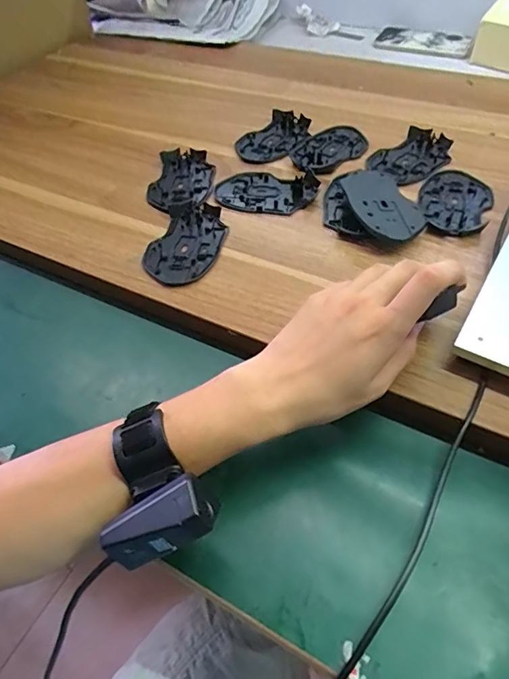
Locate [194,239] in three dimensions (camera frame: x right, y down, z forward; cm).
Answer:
(-6.2, -10.5, 48.4)

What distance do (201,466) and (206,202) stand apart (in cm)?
32.0

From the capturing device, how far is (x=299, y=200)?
51.5 cm

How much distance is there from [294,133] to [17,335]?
1.374ft

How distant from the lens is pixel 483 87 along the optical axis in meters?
0.67

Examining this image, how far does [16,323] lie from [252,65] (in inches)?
21.23

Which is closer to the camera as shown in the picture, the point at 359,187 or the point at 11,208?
the point at 359,187

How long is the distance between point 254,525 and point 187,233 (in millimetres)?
304

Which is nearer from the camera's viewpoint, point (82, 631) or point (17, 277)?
point (17, 277)

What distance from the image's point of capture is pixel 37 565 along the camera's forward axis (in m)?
0.30

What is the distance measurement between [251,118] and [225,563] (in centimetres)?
54.2

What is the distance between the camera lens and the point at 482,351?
0.35 meters

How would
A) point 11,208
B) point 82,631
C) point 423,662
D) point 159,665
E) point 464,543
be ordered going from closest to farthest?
point 423,662, point 464,543, point 159,665, point 11,208, point 82,631

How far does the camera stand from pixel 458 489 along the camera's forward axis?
0.33 meters

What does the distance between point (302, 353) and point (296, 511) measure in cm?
11.8

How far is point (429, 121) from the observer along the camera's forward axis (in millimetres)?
604

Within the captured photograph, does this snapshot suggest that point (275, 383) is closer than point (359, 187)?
Yes

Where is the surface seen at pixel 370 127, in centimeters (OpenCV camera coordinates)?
(15.3, -27.8, 60.9)

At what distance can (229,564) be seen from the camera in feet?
1.02

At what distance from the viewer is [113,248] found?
494 mm

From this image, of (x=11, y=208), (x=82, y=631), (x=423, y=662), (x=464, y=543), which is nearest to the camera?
(x=423, y=662)

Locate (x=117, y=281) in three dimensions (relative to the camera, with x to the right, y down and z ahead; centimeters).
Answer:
(-13.7, -5.8, 46.2)

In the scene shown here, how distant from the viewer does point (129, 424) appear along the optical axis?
30.8cm
